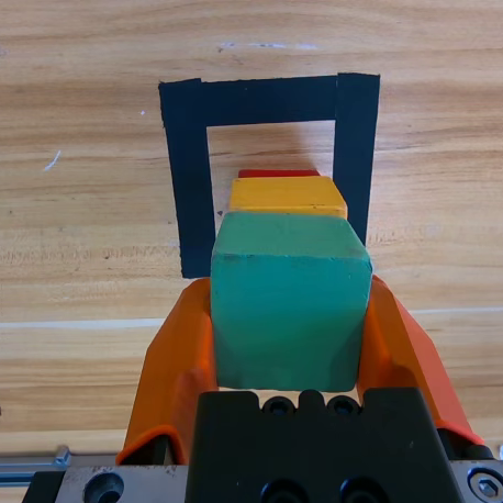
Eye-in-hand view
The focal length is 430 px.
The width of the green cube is 0.040 m.
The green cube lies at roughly 0.113 m from the camera.
